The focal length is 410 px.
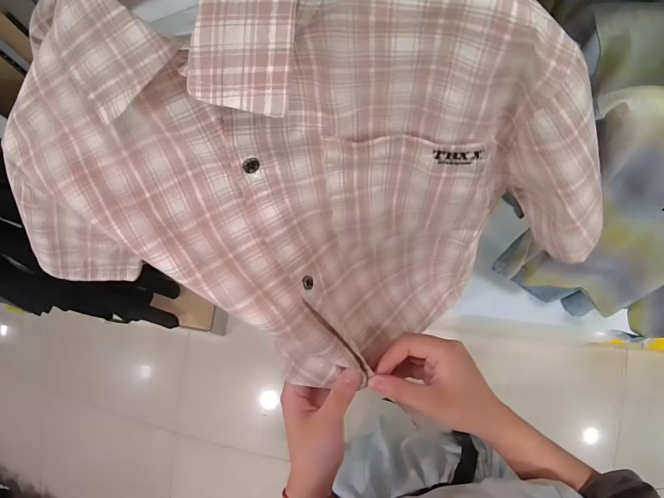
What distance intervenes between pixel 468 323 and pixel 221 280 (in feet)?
3.115

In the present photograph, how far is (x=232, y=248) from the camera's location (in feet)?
0.898

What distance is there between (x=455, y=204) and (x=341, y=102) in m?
0.126

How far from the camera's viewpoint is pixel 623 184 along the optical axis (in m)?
0.311

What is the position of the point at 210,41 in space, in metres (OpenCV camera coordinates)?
(-0.049, -0.086, 0.146)

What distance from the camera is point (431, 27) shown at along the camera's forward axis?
167mm

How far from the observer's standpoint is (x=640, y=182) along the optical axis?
29.3 cm

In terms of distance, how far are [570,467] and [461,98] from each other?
31.4 centimetres

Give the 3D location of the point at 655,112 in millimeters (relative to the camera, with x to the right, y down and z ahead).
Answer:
(230, -110, 213)

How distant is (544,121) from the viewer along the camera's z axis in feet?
0.614

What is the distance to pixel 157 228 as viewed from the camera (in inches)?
9.34

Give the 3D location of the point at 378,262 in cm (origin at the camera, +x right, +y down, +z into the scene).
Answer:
(4.1, 1.2, 35.7)

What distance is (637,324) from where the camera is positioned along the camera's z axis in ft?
1.773

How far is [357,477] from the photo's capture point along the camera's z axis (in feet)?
1.420

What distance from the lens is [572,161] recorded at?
0.196 meters

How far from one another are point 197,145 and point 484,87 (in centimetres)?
16.8

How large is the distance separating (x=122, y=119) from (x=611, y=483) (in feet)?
1.530
